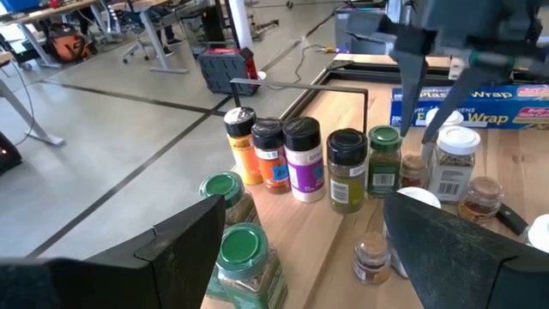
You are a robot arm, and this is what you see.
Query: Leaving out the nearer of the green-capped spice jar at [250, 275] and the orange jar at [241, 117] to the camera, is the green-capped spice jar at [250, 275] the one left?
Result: no
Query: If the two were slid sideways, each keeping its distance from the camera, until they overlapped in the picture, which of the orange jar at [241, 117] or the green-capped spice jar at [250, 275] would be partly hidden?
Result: the orange jar
